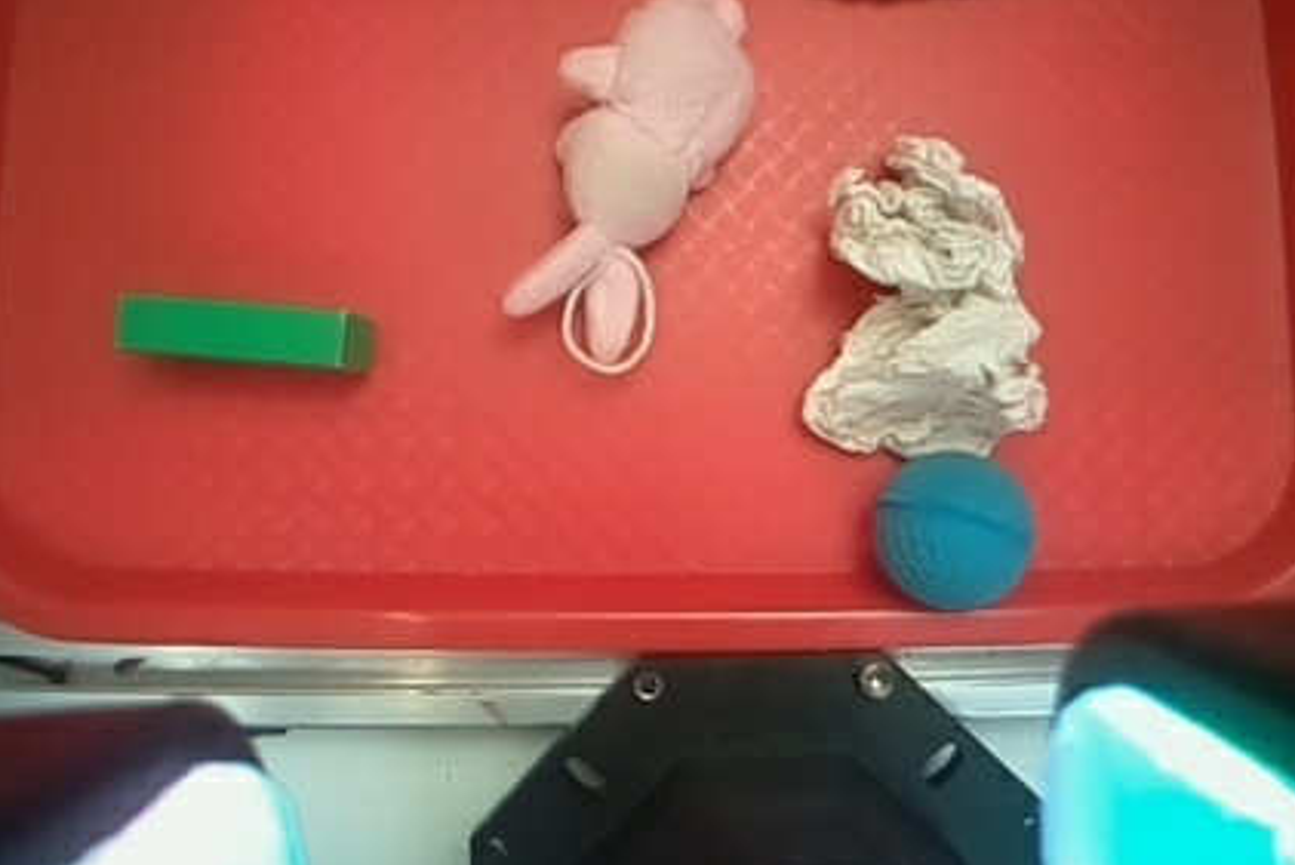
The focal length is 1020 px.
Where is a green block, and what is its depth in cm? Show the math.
Position in the image: (244, 337)
Edge pixels: (114, 324), (372, 344)
Span in pixels = √((372 − 114)² + (344 − 324)²) = 259 px
Actual span ≈ 6.6 cm
Distance = focal length × actual span ÷ span in pixels = 1020 × 6.6 ÷ 259 = 26.0 cm
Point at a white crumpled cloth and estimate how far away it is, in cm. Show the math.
Position in the image: (930, 309)
Edge pixels: (925, 140), (925, 454)
Span in pixels = 454 − 140 = 314 px
Actual span ≈ 8.6 cm
Distance = focal length × actual span ÷ span in pixels = 1020 × 8.6 ÷ 314 = 27.9 cm
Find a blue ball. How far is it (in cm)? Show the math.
Position in the image: (952, 534)
Edge pixels: (875, 532), (1035, 532)
Span in pixels = 1035 − 875 = 160 px
Actual span ≈ 4.2 cm
Distance = focal length × actual span ÷ span in pixels = 1020 × 4.2 ÷ 160 = 26.8 cm
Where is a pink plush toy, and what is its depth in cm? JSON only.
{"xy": [641, 155], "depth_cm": 26.2}
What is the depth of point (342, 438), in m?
0.282
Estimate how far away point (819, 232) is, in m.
0.288
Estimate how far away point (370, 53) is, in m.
0.288
